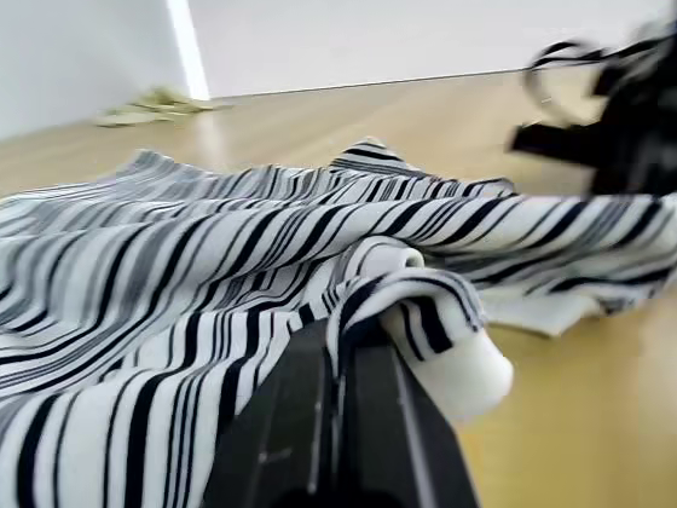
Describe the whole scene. A black gripper at the bottom edge is pinching a white fabric with black and grey stripes, which is spread in folds over a light wood-coloured surface. A blurry black device with curved cable-like parts is at the right, and a crumpled pale yellowish item lies at the back left. A pale wall stands behind.
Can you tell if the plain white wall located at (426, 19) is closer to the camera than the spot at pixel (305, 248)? no
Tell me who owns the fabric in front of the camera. The photo doesn't show who owns the fabric, so I can't tell.
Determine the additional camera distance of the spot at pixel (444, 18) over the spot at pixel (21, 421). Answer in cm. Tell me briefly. By about 72.3 cm.
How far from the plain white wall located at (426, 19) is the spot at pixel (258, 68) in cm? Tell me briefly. It's about 41.5 cm.
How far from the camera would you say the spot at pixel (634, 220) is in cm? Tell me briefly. It's about 15.7 cm away.
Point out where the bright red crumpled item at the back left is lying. The crumpled item at the back left is pale yellowish, not bright red, and it lies on the wood-coloured surface near the wall.
